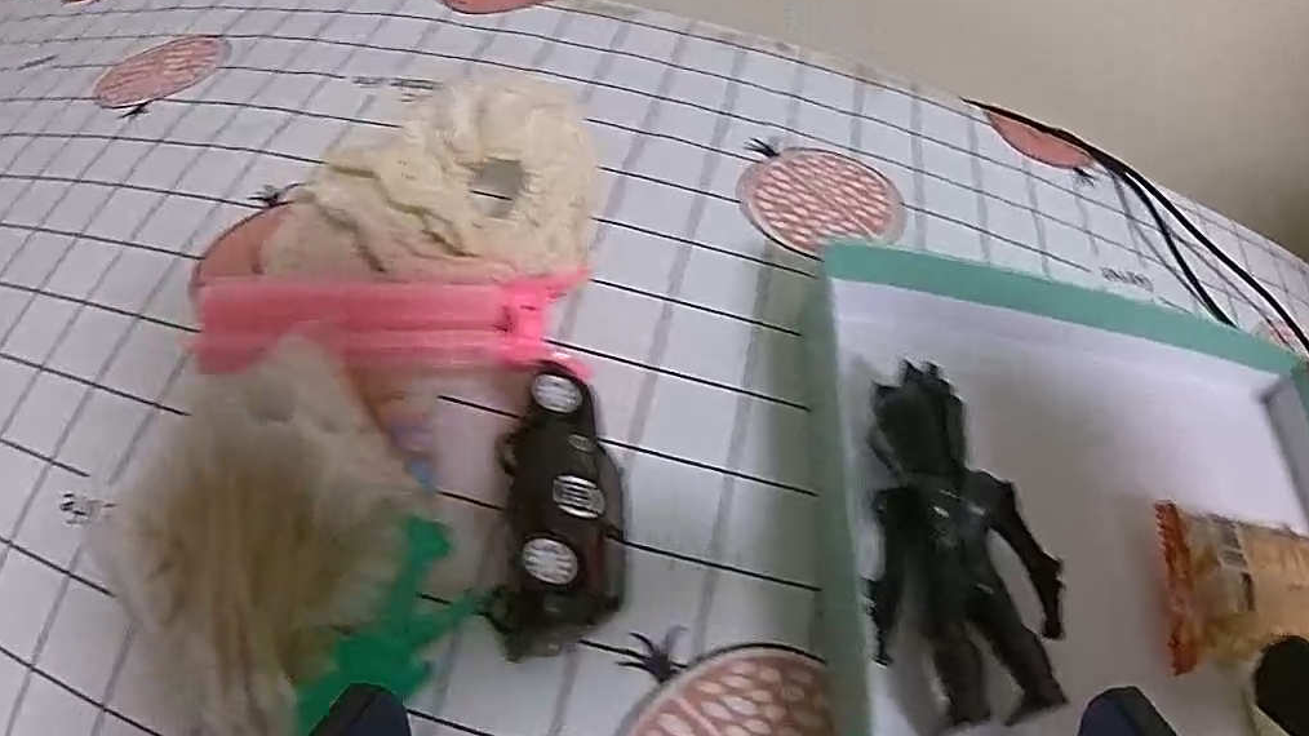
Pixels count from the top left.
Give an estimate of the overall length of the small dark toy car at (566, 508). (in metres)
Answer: 0.065 metres or so.
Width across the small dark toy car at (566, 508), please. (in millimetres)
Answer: Around 28 millimetres across.
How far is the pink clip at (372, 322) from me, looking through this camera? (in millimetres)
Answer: Estimated at 179 millimetres.
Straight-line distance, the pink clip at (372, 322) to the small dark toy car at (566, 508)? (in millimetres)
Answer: Approximately 69 millimetres.
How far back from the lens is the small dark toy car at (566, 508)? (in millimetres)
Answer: It's 172 millimetres away.
